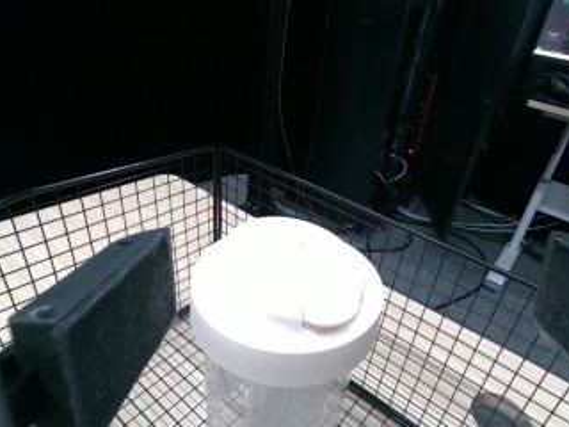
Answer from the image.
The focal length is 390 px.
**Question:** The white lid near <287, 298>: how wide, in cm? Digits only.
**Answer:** 7.9

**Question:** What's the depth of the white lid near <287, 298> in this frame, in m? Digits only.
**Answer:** 0.148

